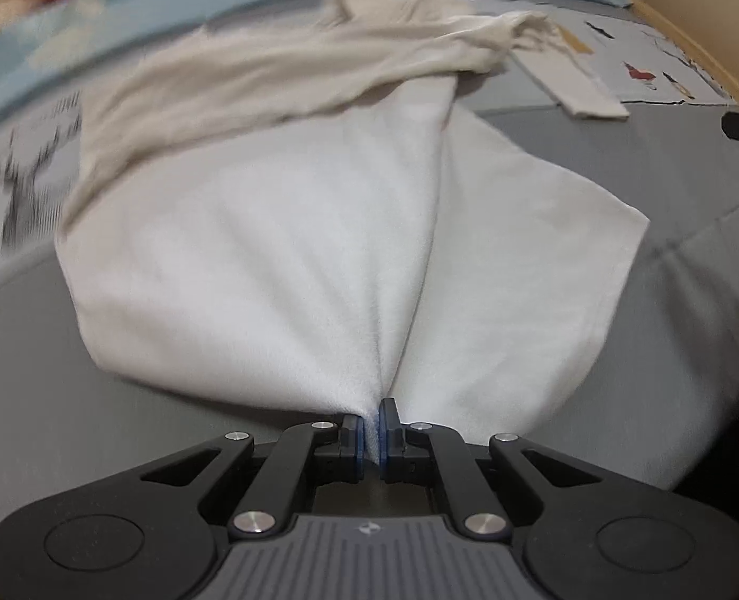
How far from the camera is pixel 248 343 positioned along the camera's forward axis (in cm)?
16.9

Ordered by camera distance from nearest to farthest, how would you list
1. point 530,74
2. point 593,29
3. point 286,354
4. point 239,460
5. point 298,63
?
point 239,460
point 286,354
point 298,63
point 530,74
point 593,29

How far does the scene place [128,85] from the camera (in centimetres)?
25.5

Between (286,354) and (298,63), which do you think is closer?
(286,354)

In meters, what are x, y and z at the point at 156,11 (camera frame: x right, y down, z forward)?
(-0.327, -0.447, 0.420)

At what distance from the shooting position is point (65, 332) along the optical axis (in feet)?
0.71

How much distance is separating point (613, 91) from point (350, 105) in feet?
1.28

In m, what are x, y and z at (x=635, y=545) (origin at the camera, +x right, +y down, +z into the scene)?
(0.044, 0.041, 0.045)

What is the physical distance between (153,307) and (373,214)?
0.12 meters

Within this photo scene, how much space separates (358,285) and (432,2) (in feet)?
1.32

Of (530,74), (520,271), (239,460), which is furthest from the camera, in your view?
(530,74)

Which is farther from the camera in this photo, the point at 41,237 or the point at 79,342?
the point at 41,237

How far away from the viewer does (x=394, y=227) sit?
7.98 inches

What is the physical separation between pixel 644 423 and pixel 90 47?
772mm

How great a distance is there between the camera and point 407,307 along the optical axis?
0.595 feet

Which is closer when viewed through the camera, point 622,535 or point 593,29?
point 622,535

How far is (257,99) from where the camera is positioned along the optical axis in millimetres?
259

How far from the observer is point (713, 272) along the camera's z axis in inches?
10.57

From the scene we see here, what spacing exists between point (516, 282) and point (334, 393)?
0.11 metres

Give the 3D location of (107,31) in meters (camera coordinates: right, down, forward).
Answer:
(-0.401, -0.417, 0.399)

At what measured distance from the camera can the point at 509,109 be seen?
33.7 centimetres

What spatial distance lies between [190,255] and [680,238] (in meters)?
0.40

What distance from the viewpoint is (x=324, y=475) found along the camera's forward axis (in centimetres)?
9.8
